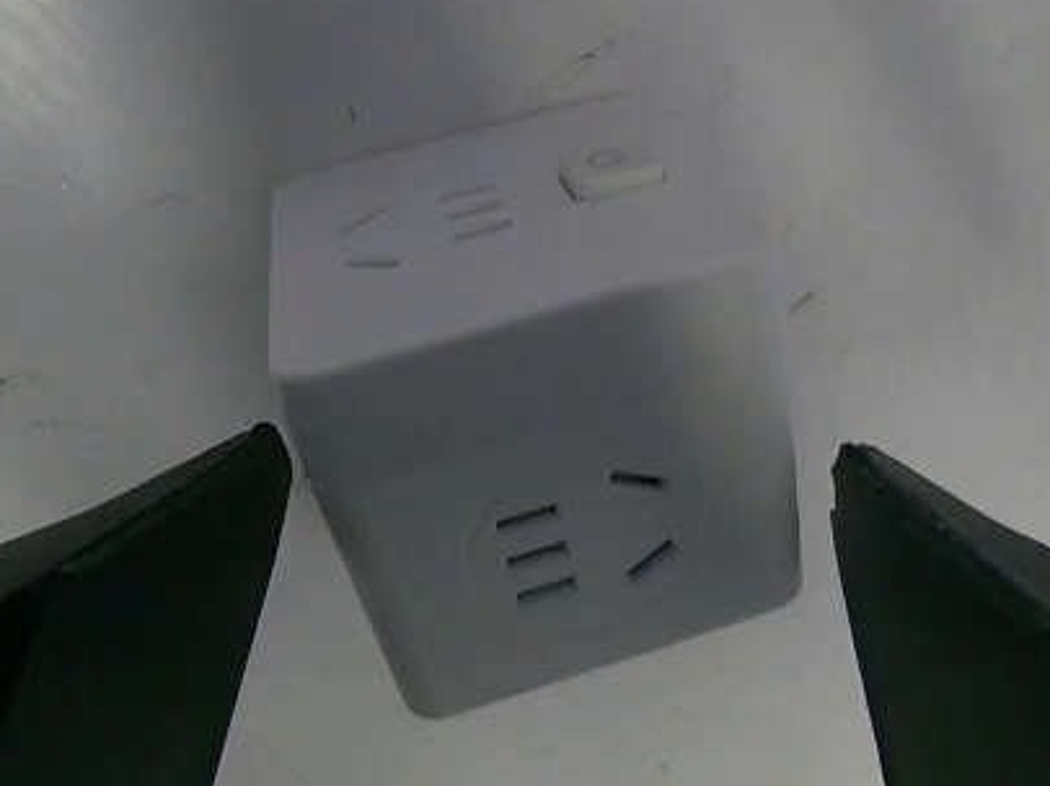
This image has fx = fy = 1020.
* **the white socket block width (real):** 57 millimetres
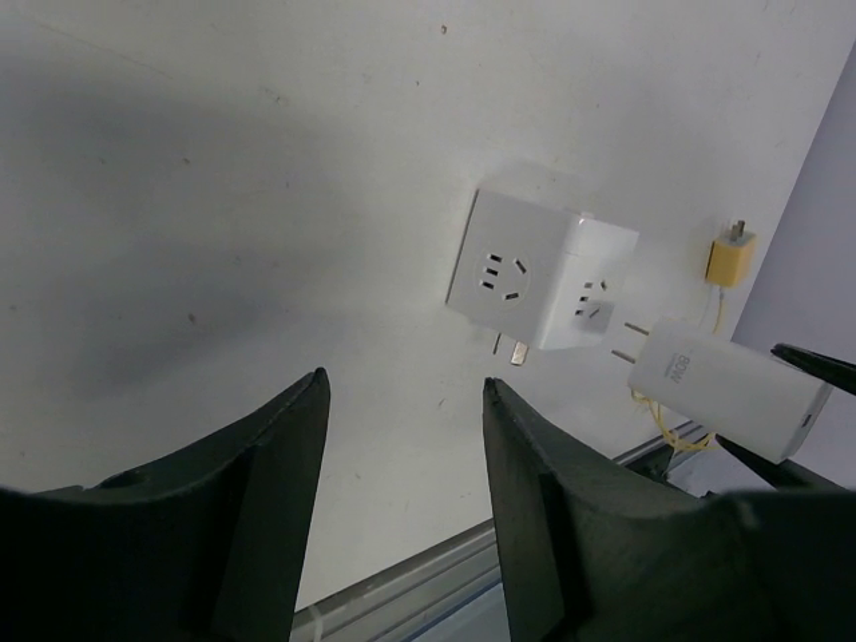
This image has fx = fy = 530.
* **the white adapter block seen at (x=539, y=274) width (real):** 77 millimetres
